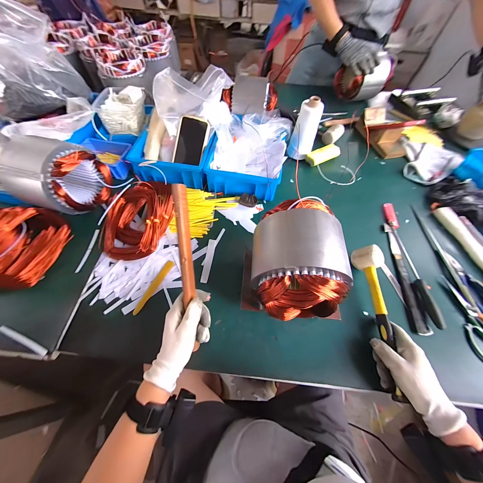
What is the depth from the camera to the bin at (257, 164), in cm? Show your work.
Edges: (255, 113), (237, 195)
Physical size parallel to the image plane ≈ 24.6 cm
Size in pixels = sqrt((255 - 237)^2 + (195 - 113)^2) = 84 px
Focal length ≈ 210 px
Distance from the camera = focal length * physical size / size in pixels = 210 * 24.6 / 84 = 61.5 cm
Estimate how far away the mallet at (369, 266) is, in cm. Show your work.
Edges: (359, 249), (406, 402)
Physical size parallel to the image plane ≈ 31.9 cm
Size in pixels = sqrt((406 - 359)^2 + (402 - 249)^2) = 160 px
Distance from the camera = focal length * physical size / size in pixels = 210 * 31.9 / 160 = 41.9 cm
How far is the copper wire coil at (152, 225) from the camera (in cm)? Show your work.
Edges: (138, 183), (138, 259)
Physical size parallel to the image plane ≈ 18.3 cm
Size in pixels = 259 - 183 = 76 px
Distance from the camera = focal length * physical size / size in pixels = 210 * 18.3 / 76 = 50.6 cm
